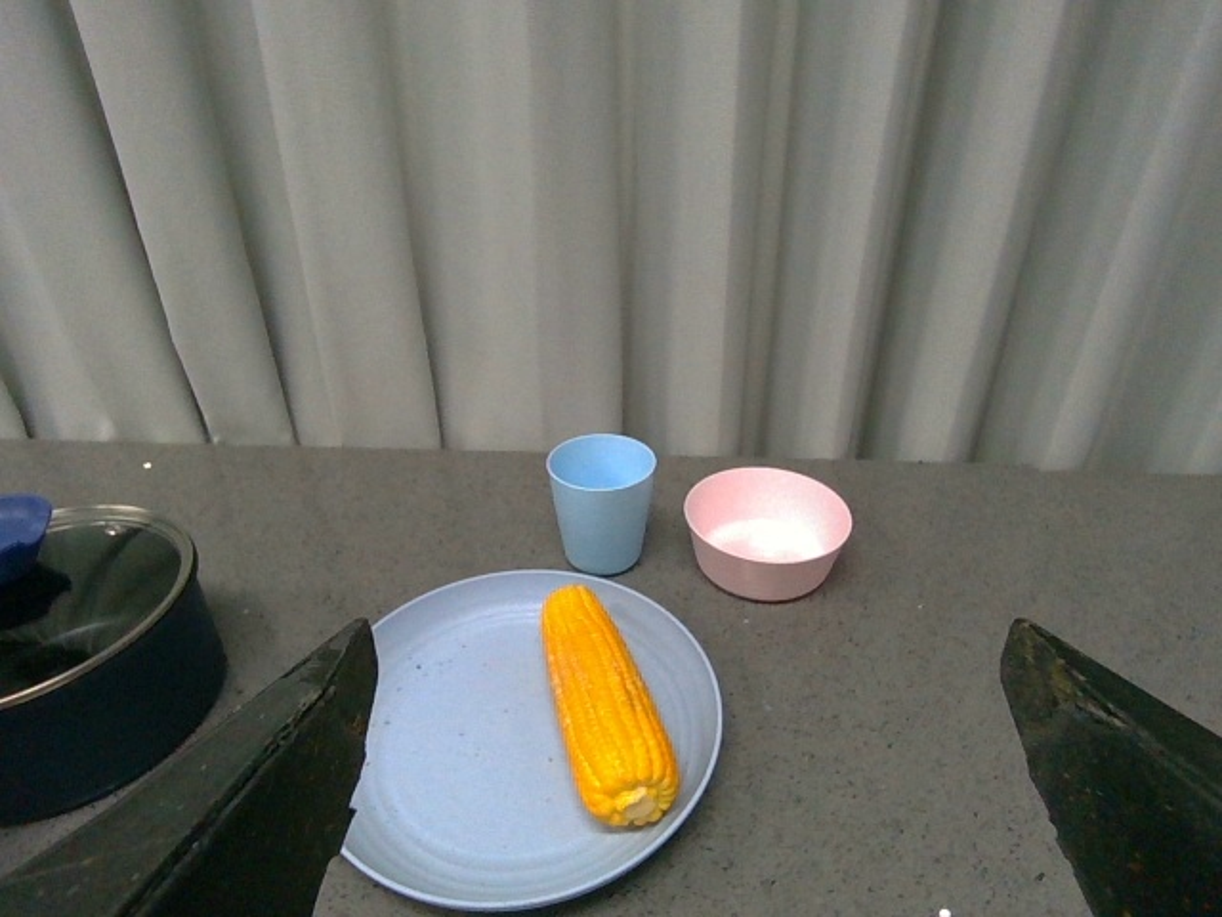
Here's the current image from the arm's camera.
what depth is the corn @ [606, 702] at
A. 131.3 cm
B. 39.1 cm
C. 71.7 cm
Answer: B
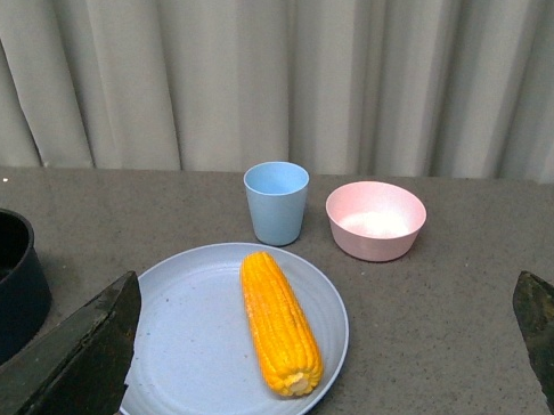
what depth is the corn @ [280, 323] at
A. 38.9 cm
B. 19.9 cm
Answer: A
